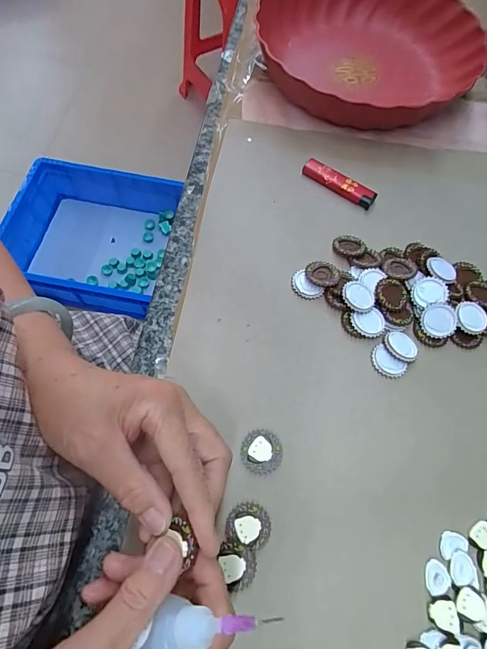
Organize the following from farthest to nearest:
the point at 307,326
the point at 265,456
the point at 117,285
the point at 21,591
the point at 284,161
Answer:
the point at 117,285 → the point at 284,161 → the point at 307,326 → the point at 265,456 → the point at 21,591

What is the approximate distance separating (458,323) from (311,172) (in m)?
0.196

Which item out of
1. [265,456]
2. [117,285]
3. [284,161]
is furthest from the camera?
[117,285]

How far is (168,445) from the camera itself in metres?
0.203

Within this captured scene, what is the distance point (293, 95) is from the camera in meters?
0.408

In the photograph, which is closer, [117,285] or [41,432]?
[41,432]

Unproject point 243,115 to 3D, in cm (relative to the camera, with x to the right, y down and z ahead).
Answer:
(0.0, -23.1, 42.2)

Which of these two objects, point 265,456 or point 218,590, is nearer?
point 218,590

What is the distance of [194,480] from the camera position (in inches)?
7.90

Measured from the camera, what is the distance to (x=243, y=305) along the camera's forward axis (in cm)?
31.9

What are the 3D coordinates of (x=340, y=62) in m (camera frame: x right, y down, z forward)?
(0.122, -0.330, 0.480)

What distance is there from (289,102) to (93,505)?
17.12 inches

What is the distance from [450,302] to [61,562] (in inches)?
12.78

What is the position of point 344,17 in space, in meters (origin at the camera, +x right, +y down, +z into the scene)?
(0.133, -0.405, 0.502)

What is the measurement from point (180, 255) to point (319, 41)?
38.8 cm

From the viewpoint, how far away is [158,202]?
1244 mm

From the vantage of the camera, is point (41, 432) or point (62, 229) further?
point (62, 229)

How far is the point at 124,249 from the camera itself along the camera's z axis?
4.034 feet

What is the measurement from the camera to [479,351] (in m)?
0.319

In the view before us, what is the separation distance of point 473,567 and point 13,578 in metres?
0.269

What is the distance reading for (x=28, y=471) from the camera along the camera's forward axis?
0.628 ft

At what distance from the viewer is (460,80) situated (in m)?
0.442

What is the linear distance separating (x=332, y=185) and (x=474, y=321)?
179 mm
